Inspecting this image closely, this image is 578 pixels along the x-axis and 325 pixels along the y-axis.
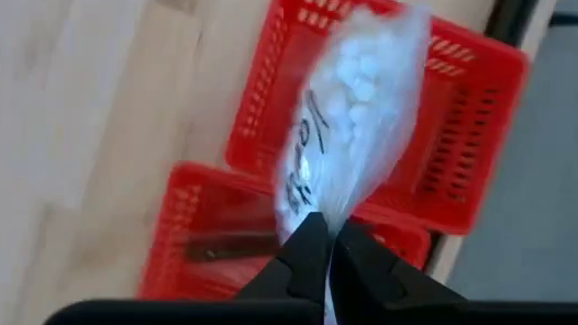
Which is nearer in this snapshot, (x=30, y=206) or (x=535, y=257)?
(x=30, y=206)

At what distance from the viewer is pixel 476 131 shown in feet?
0.779

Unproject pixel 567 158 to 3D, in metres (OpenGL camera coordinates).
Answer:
(0.893, 0.012, -1.126)

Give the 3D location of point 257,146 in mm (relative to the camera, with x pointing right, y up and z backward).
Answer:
(-21, 11, -244)

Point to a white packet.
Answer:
[353,110]

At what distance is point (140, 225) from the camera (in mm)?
245

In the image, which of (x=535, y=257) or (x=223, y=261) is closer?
(x=223, y=261)

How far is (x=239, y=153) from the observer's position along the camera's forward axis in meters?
0.210

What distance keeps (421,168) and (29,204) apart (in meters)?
0.273

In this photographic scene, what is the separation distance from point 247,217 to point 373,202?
8.5cm

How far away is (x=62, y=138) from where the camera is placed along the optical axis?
233mm

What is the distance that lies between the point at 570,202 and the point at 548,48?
499 millimetres

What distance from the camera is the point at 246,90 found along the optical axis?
19.9 cm

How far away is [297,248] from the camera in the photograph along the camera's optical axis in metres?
0.078

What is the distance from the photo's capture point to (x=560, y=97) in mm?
1104

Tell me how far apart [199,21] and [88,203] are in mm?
143

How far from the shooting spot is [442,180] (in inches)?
9.83
